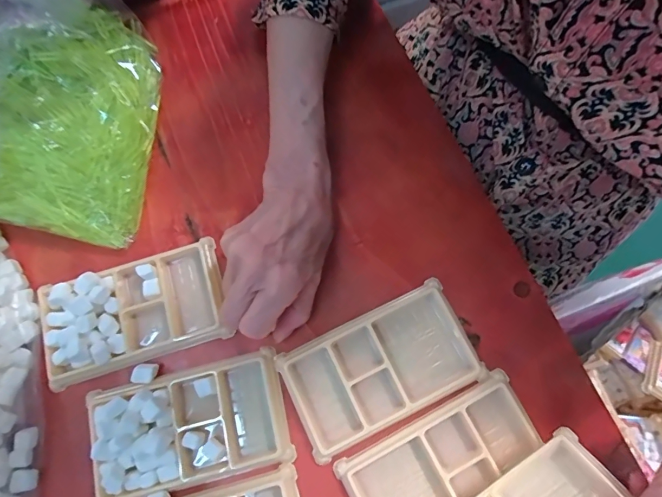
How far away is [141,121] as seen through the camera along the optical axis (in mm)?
349

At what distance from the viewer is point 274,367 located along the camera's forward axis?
30.6cm

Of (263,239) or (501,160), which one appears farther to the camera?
(501,160)

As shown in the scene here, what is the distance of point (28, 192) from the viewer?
320 millimetres

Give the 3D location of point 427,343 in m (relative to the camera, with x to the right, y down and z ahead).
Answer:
(0.074, 0.072, 0.309)

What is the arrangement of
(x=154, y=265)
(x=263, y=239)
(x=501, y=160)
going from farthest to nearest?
(x=501, y=160)
(x=154, y=265)
(x=263, y=239)

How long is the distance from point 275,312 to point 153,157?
185mm

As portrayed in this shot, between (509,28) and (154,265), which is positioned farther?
(154,265)

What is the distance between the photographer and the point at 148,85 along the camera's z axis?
1.189 ft

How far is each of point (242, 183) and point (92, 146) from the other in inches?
4.55

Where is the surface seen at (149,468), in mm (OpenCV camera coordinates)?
(-124, 150, 285)

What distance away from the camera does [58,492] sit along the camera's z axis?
0.297 meters

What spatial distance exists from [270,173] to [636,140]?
0.251 meters

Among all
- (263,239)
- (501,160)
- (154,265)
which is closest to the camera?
(263,239)

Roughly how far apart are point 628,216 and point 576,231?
4.7cm

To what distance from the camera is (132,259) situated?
32.9cm

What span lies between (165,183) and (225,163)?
0.172 feet

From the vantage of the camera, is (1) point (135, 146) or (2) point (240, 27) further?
(2) point (240, 27)

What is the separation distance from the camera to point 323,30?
316mm

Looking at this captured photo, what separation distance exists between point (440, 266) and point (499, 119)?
140 millimetres

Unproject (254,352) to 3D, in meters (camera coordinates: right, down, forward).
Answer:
(-0.057, 0.078, 0.309)

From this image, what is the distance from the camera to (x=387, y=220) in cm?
33.3

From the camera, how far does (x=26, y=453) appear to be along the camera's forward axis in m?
0.294
